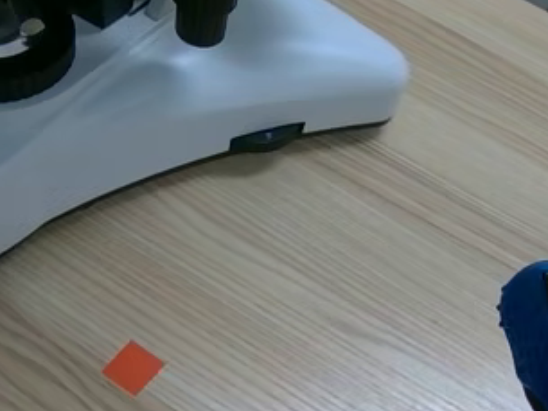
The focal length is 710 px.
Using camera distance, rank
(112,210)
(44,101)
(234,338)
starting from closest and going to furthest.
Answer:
(44,101) < (234,338) < (112,210)

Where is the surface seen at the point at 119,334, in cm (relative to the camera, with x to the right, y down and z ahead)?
(-6.9, 5.8, 31.1)

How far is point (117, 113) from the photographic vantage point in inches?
12.27

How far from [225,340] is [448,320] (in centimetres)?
11.2

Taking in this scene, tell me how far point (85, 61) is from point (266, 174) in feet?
0.38

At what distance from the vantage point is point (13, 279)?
31.8 cm

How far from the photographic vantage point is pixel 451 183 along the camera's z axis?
0.40m

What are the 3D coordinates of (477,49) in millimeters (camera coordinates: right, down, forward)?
(137, -105, 484)

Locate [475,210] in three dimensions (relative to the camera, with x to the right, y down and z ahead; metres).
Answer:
(0.112, 0.003, 0.393)

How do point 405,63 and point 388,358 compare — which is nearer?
point 388,358

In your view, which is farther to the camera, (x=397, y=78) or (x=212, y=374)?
(x=397, y=78)

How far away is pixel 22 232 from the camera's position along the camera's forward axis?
1.005ft

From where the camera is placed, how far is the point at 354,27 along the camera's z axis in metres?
0.39

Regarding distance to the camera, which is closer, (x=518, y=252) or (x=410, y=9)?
(x=518, y=252)

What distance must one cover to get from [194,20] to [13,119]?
0.08 m

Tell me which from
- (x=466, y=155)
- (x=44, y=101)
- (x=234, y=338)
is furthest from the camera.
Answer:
(x=466, y=155)

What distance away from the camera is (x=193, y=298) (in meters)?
0.33

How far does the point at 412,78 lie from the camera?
0.45 meters

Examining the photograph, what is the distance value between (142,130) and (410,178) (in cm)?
15.7

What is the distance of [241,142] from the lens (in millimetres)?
366

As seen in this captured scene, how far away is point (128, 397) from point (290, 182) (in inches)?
5.79

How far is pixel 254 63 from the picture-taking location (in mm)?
353

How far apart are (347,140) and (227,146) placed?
79mm
